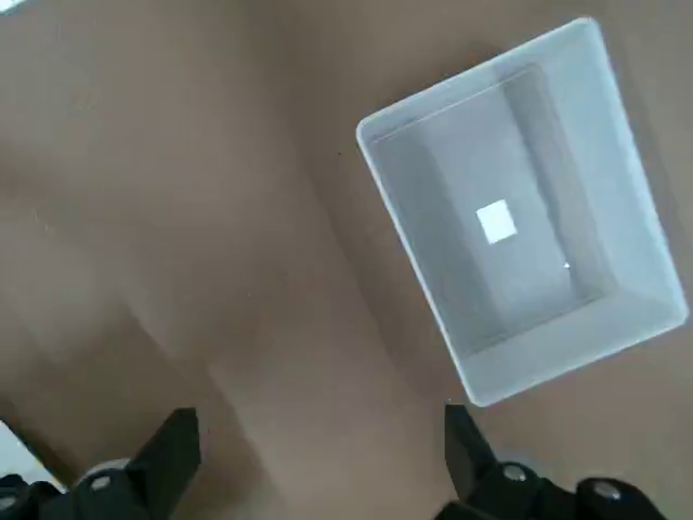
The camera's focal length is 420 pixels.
the small white label at (x=496, y=221) physical width = 3.6 cm
